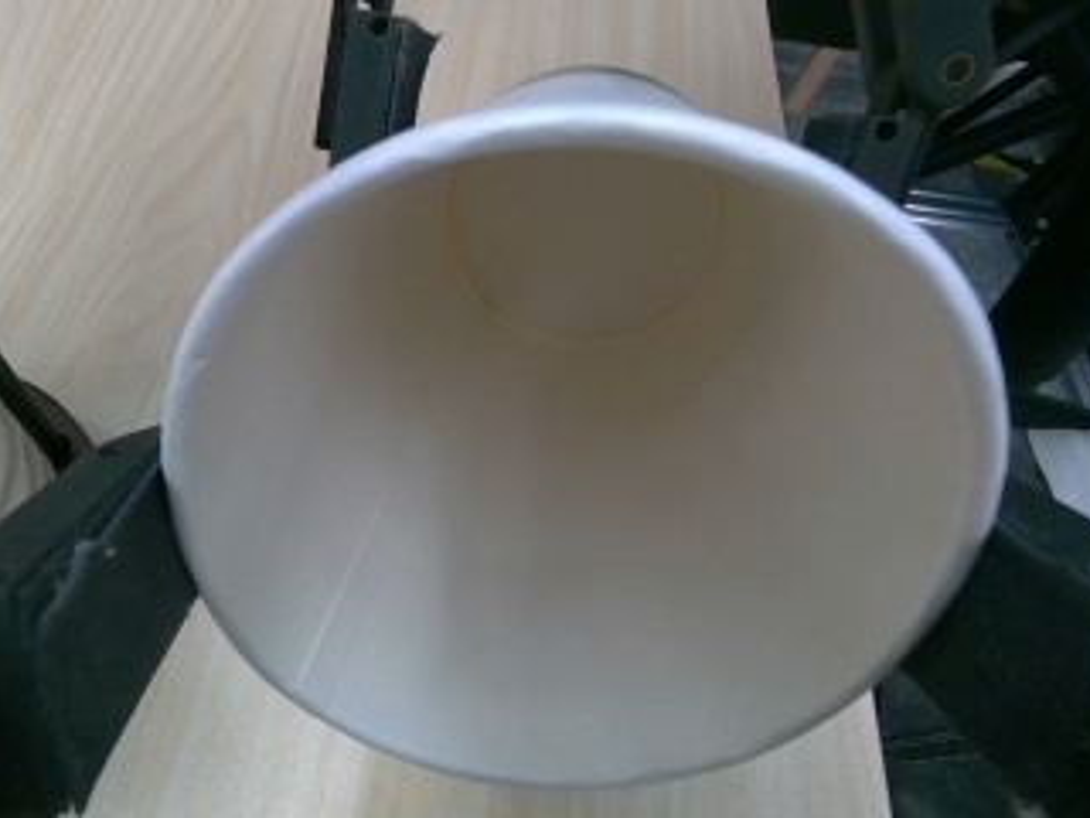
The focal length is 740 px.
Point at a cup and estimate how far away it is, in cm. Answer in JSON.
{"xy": [573, 461], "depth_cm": 12.6}
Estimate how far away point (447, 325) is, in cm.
13.5
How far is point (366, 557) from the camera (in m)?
0.102
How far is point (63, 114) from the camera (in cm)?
30.4
